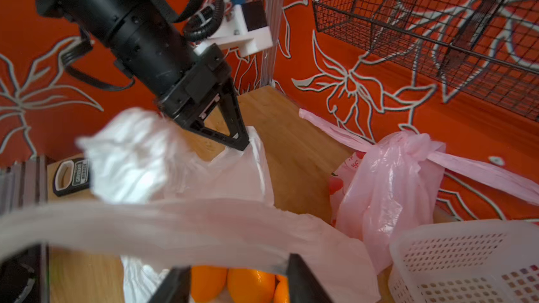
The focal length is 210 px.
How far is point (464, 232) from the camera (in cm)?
32.8
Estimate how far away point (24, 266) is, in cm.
36.1
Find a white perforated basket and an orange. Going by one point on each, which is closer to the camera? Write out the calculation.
White perforated basket: at (470, 280), depth ≈ 37.0 cm
Orange: at (256, 290), depth ≈ 31.3 cm
Comparison: 31.3 < 37.0
Closer to the camera: orange
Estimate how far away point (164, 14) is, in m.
0.191
